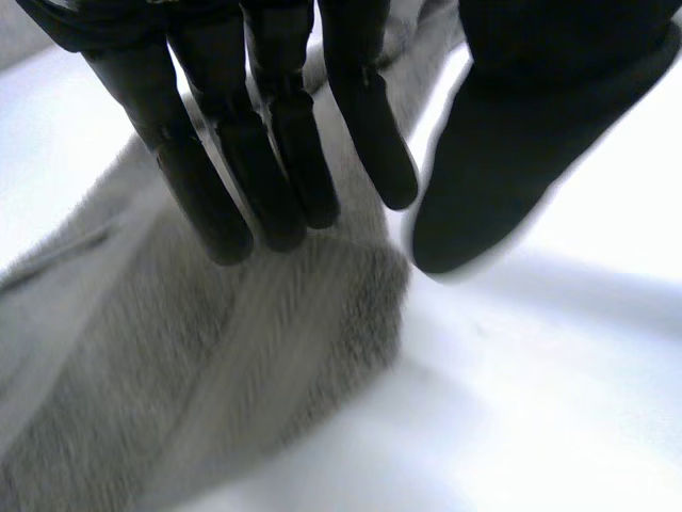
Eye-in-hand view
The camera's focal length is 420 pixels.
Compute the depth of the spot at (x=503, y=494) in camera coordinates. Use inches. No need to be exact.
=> Approx. 8 in
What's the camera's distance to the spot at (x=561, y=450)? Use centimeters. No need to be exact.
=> Approx. 20 cm
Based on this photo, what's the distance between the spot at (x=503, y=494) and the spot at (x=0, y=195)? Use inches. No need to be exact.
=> Approx. 21 in
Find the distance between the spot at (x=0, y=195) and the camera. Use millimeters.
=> Approx. 431 mm
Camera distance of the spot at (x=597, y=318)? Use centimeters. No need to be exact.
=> Approx. 23 cm
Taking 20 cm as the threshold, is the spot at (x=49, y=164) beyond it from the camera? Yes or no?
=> Yes
